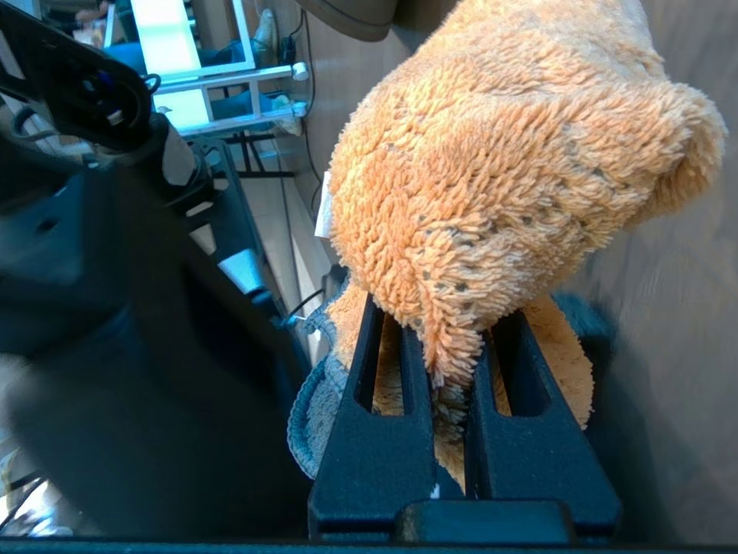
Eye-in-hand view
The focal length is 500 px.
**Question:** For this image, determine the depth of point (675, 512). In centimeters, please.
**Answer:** Estimated at 45.7 centimeters.

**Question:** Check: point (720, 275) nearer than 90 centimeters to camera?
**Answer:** yes

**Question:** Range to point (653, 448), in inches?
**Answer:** Somewhere near 18.6 inches.

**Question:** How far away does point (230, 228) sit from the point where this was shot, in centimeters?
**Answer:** Its depth is about 56.9 centimeters.

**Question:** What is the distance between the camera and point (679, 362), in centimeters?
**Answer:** Somewhere near 42.7 centimeters.

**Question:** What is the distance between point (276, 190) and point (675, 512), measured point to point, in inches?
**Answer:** Estimated: 89.5 inches.

